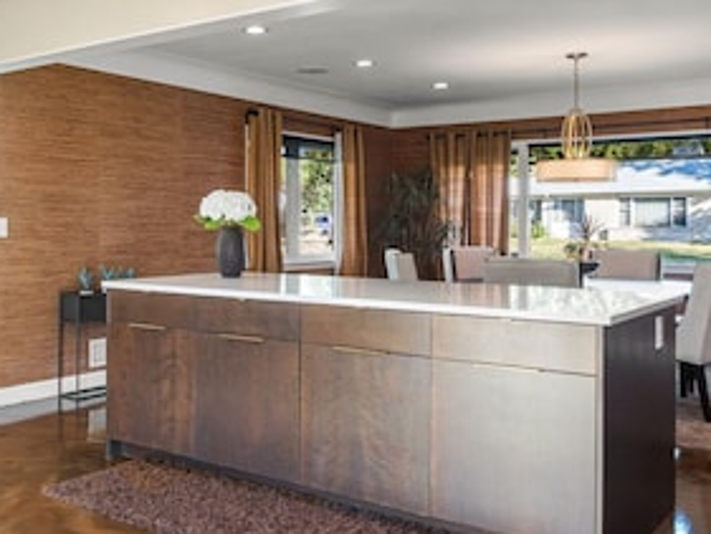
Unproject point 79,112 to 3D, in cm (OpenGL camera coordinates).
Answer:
(-191, 108, -577)

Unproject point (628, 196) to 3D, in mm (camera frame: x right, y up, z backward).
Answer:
(2525, 681, -8908)

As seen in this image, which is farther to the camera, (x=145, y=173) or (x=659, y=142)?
(x=659, y=142)

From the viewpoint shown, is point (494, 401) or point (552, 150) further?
point (552, 150)

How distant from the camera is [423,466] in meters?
3.35

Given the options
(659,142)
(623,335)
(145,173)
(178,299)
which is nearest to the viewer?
(623,335)

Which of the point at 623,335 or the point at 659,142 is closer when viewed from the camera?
the point at 623,335

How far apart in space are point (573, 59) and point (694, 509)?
4024mm

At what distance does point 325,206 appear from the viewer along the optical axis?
28.8 ft

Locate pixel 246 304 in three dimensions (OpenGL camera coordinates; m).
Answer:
(-0.48, -0.16, -3.74)

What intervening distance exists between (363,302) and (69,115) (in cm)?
323

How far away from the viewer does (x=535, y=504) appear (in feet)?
10.4

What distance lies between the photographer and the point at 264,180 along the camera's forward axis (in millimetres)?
7522

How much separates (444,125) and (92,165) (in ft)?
15.2

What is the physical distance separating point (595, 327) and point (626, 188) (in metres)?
6.22

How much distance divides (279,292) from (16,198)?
2.49 m

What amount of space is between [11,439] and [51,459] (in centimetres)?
49

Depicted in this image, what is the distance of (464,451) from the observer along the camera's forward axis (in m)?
3.27

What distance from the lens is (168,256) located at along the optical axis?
21.6 feet

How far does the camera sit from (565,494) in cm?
311

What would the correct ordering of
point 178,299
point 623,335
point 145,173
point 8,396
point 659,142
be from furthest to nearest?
point 659,142
point 145,173
point 8,396
point 178,299
point 623,335

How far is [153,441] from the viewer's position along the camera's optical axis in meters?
4.06

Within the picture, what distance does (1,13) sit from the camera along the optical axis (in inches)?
181
